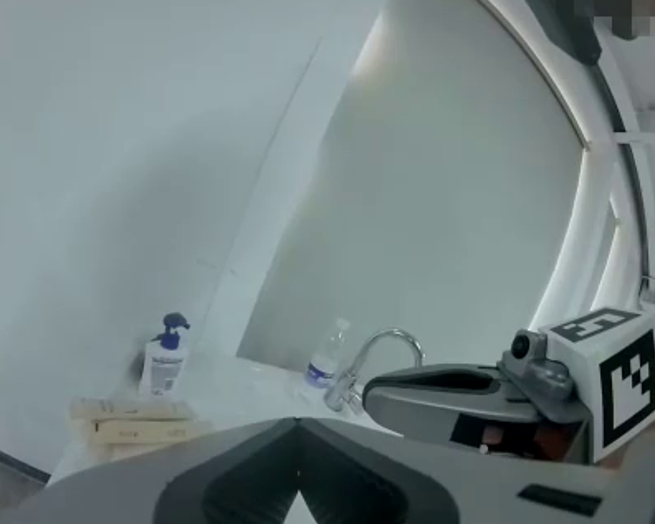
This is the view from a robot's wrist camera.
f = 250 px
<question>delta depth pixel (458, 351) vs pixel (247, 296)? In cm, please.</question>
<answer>44.5</answer>
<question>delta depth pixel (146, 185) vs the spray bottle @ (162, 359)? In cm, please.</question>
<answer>7.3</answer>
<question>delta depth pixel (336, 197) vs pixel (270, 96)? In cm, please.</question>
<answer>26.5</answer>
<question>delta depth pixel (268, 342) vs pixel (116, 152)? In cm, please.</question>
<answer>34.5</answer>
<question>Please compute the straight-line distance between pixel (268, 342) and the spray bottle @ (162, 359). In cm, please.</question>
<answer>40.9</answer>
